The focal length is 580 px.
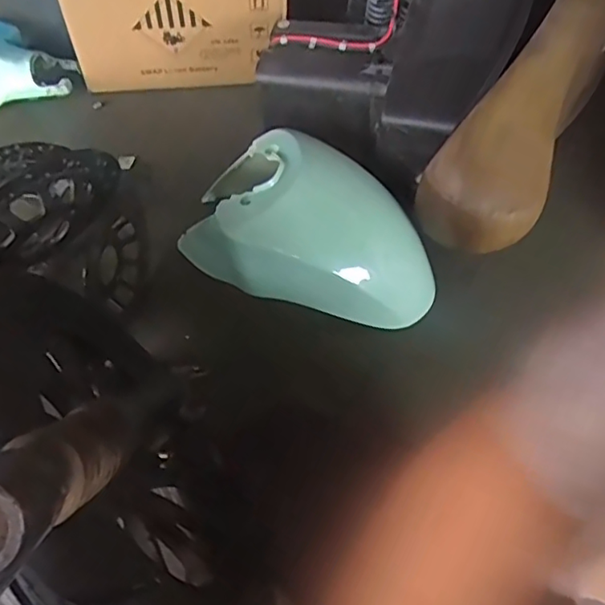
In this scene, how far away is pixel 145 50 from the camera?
1007 mm

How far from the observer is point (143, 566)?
16.87 inches

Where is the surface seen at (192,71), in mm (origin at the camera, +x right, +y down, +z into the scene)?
(-196, -413, 1037)

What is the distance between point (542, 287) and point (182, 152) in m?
0.705

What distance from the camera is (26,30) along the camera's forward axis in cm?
109.8

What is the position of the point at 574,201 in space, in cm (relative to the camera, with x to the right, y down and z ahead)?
(38.1, -14.1, 81.4)

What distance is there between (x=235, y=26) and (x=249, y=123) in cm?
16.4

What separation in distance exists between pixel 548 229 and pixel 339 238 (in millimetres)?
313

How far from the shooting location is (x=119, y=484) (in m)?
0.558

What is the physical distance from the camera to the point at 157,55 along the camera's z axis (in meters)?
1.016

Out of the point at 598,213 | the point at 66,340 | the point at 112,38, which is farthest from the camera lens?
the point at 112,38

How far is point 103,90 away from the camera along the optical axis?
105.4cm

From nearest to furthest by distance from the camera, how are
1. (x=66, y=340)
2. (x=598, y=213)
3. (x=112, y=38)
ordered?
(x=66, y=340), (x=598, y=213), (x=112, y=38)

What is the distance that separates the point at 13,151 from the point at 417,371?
0.641 m

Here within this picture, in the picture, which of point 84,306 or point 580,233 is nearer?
point 84,306

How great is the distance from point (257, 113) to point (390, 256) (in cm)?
36.9

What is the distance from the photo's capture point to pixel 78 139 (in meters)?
1.079

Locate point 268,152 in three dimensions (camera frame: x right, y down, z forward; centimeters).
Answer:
(-4.9, -21.4, 82.7)

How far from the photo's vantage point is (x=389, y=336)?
2.930ft

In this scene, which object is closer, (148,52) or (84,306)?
(84,306)

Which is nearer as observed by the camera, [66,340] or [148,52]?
[66,340]

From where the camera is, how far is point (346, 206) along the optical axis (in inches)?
33.69

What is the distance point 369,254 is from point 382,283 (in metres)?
0.048
